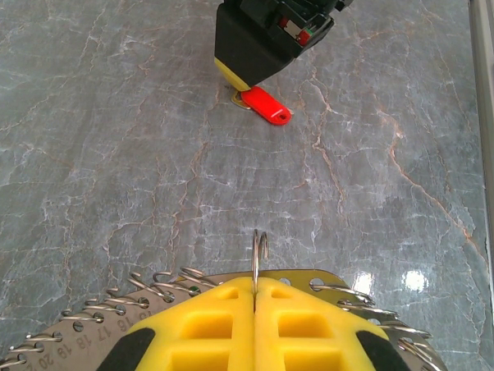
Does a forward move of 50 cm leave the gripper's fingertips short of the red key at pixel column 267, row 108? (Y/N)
N
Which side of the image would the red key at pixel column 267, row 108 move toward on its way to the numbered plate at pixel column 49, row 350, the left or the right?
left
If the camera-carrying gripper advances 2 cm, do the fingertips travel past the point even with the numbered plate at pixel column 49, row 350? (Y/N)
Y
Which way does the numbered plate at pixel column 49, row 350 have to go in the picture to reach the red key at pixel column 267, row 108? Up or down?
up
